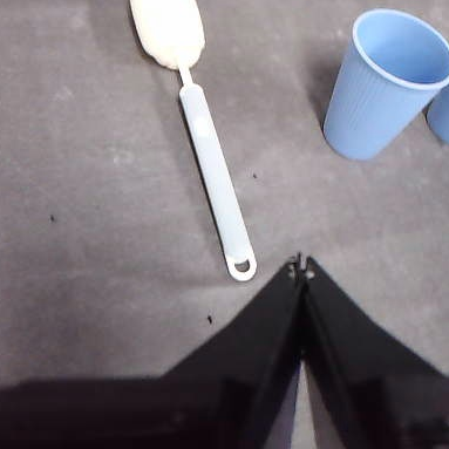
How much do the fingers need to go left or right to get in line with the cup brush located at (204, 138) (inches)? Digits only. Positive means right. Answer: -2.8
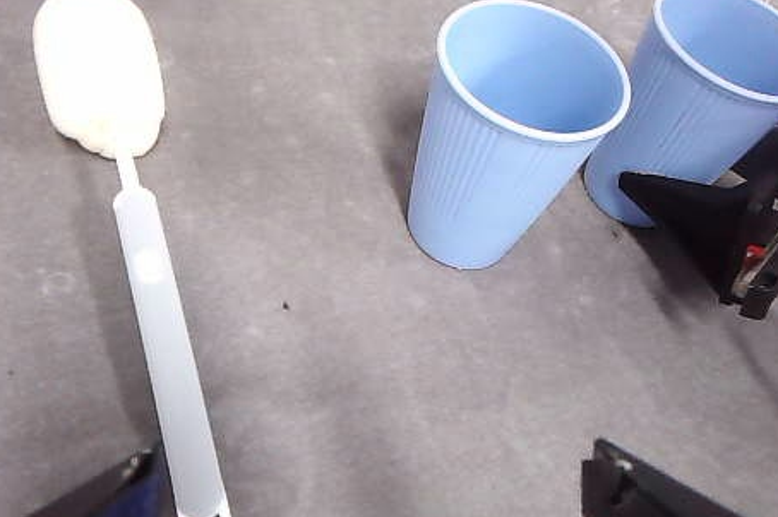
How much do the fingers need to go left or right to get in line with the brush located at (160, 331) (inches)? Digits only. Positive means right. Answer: -3.4
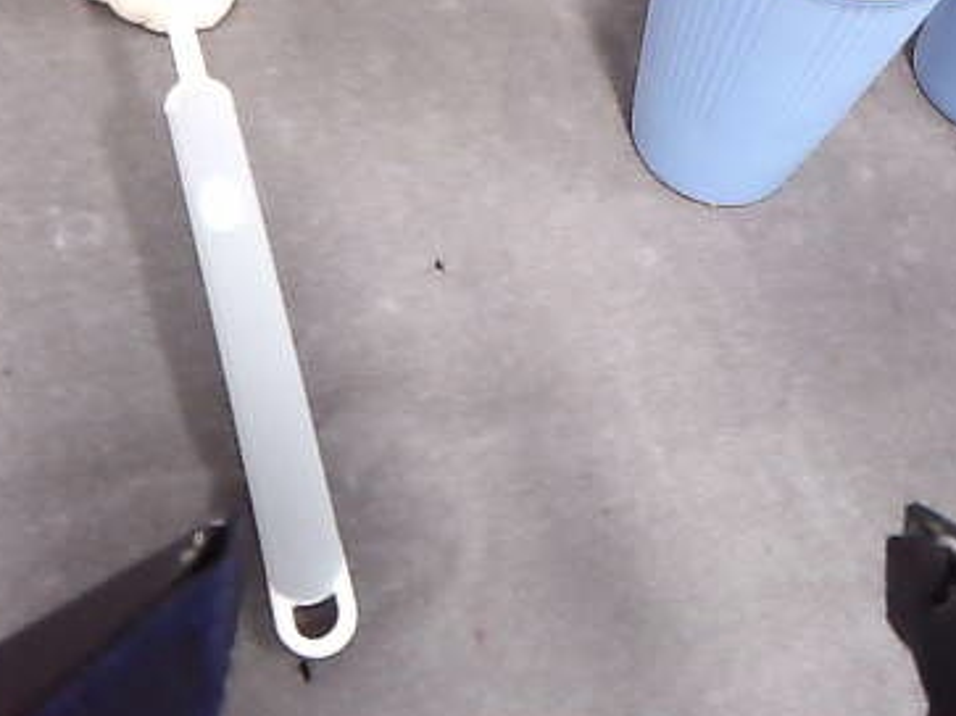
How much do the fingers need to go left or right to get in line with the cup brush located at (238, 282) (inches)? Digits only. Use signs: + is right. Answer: -3.4
